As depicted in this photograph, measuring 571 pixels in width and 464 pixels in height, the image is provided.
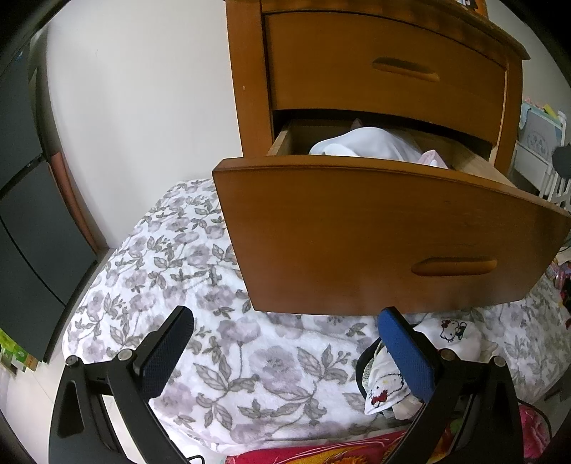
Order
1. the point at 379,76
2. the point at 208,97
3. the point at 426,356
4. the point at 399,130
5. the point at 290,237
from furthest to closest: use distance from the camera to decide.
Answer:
the point at 208,97 > the point at 399,130 > the point at 379,76 > the point at 290,237 > the point at 426,356

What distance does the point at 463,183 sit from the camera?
0.095 metres

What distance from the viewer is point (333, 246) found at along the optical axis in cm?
14.1

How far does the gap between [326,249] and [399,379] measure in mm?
160

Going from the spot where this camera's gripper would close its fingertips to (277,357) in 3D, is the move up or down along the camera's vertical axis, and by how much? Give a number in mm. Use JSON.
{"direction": "down", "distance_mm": 125}

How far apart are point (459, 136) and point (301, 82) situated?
352mm

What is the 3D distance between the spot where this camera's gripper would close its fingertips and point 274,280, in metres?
0.044

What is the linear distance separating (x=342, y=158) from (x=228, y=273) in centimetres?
34.1

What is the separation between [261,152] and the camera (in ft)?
0.961

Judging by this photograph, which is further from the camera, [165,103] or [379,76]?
[165,103]

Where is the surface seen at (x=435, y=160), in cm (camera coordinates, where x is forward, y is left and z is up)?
(23.9, -21.2, 12.0)

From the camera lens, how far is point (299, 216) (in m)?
0.129

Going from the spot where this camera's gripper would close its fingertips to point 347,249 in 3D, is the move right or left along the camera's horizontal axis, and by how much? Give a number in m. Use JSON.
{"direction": "right", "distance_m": 0.042}

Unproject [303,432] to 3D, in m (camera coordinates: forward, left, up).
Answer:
(0.193, -0.022, -0.228)

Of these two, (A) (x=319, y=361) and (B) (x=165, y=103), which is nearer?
(A) (x=319, y=361)

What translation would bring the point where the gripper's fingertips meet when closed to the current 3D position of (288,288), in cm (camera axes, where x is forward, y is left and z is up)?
(4.7, -0.3, 0.0)

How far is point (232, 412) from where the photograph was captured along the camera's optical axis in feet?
0.722

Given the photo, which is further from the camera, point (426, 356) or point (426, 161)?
point (426, 161)

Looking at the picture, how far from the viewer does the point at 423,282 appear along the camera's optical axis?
156 mm

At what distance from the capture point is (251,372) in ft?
0.877

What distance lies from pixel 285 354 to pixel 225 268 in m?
0.206

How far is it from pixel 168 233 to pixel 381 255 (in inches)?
20.70

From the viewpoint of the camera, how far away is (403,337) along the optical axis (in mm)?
81

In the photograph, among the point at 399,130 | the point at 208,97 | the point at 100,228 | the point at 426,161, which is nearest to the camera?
the point at 426,161

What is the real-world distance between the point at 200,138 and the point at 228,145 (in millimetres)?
112

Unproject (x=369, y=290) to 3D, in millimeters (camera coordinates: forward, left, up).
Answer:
(169, -70, -38)

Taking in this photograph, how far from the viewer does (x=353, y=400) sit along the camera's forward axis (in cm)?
22.6
